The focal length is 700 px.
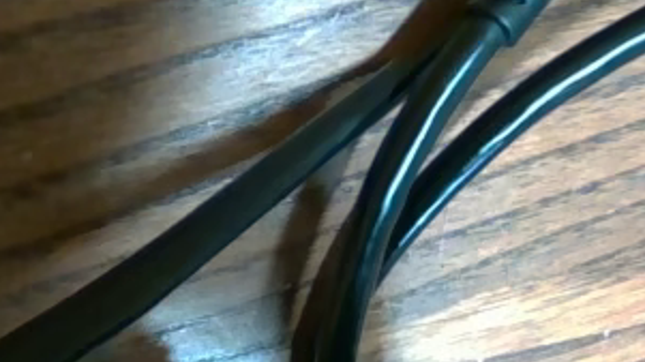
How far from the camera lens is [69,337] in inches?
3.22

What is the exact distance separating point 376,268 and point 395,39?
0.096 feet

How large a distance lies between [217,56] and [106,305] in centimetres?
3.2

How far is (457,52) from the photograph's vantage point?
8.4 cm

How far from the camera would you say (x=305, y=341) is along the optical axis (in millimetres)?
97

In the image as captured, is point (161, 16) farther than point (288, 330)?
No

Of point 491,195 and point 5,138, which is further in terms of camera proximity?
point 491,195

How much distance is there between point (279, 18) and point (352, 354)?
0.046 m

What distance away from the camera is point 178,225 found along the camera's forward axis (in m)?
0.083

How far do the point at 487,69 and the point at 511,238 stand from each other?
2.7cm

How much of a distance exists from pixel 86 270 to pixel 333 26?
0.042m

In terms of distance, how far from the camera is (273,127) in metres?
0.085

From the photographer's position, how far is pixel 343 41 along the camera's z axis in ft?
0.275

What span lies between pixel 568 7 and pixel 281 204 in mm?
46

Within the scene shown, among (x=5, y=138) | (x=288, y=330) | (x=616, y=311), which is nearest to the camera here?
(x=5, y=138)

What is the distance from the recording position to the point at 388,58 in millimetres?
86

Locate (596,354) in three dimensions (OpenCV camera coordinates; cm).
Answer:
(4.7, 3.0, 11.9)

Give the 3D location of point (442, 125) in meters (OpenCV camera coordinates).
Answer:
(0.015, -0.007, 0.086)

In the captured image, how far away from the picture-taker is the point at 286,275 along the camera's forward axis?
0.092 metres

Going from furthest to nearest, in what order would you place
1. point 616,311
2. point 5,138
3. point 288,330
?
point 616,311, point 288,330, point 5,138

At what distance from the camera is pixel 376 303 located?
0.100 meters

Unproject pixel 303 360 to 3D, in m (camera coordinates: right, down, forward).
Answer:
(-0.003, 0.026, 0.098)
